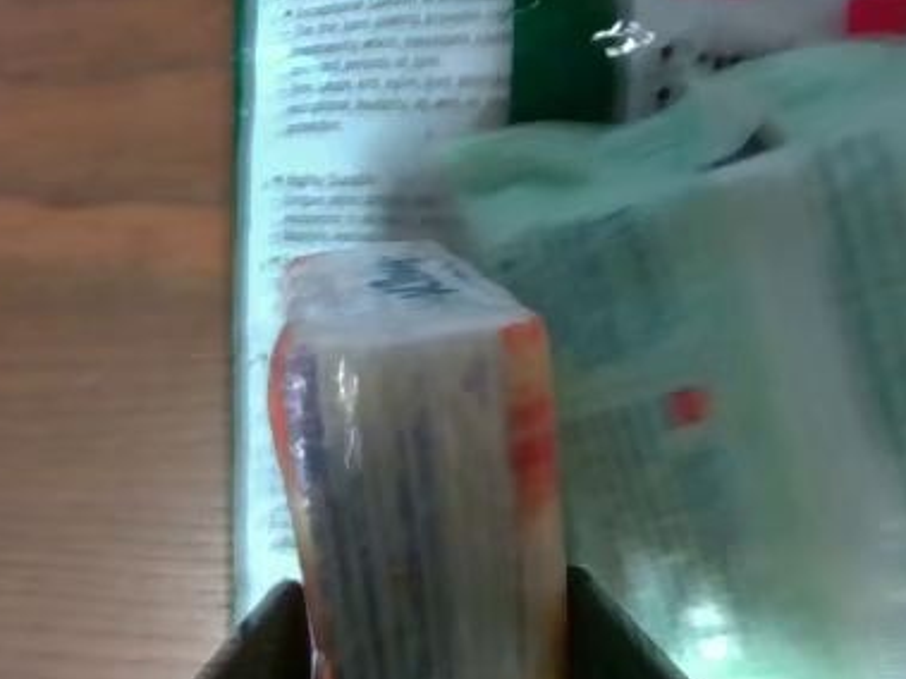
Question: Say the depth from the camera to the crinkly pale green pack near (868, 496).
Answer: about 105 mm

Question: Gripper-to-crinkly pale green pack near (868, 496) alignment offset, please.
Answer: right by 62 mm, up by 11 mm

